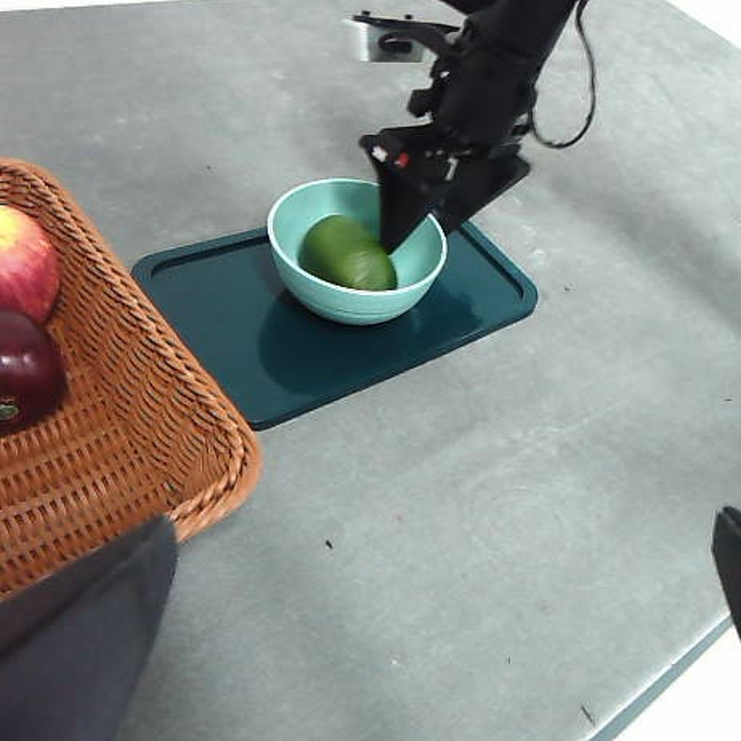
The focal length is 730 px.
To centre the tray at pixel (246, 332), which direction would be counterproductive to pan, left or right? Right
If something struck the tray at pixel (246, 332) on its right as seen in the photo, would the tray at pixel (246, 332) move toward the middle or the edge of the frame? The edge
